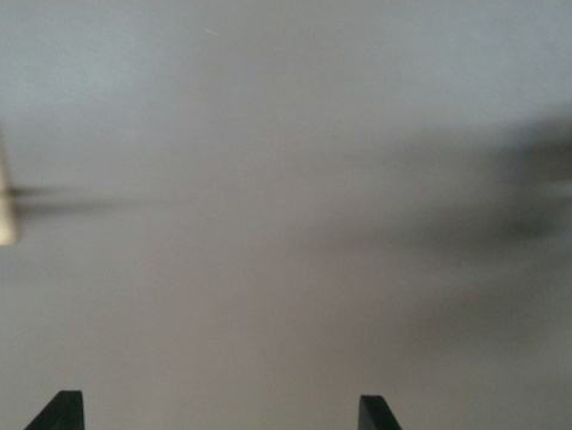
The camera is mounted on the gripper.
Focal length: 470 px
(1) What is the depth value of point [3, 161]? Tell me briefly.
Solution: From the viewpoint of this photo, point [3, 161] is 54.8 centimetres away.
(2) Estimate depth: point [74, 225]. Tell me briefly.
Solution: Measured from the camera, point [74, 225] is 57.2 centimetres away.
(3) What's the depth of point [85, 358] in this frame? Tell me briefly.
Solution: Seen from the camera, point [85, 358] lies at a depth of 61.4 centimetres.
